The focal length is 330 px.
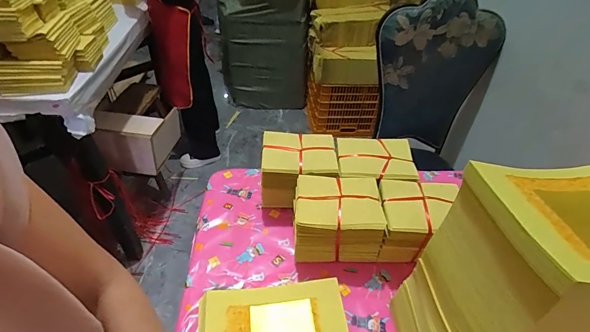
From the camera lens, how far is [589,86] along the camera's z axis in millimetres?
1284

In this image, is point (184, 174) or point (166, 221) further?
point (184, 174)

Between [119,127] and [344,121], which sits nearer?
[119,127]

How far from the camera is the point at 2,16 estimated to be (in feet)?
2.70

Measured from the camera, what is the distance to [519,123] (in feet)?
4.64

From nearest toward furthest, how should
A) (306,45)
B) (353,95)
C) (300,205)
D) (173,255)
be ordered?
(300,205), (173,255), (353,95), (306,45)

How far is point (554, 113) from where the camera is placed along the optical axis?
137.2 cm

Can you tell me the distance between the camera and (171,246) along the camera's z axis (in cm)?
152.9

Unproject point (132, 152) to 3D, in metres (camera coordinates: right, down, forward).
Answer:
(-0.680, -0.058, 1.378)

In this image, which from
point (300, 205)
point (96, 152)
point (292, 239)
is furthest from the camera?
point (96, 152)

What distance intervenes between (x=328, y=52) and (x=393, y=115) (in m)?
0.61

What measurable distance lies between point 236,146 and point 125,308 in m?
1.79

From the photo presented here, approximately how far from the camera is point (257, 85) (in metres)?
2.19

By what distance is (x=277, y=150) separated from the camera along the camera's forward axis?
2.324ft

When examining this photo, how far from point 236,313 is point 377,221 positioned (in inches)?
11.18

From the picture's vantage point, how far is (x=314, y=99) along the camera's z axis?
2.06 metres

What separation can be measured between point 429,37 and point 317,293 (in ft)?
3.04

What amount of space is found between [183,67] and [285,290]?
138.5cm

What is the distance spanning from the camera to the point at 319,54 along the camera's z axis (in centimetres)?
184.0

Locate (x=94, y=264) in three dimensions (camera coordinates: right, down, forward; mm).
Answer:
(-190, 93, 312)

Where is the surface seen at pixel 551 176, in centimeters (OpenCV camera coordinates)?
(30.9, 1.3, 39.6)

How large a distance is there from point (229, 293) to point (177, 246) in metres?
1.07
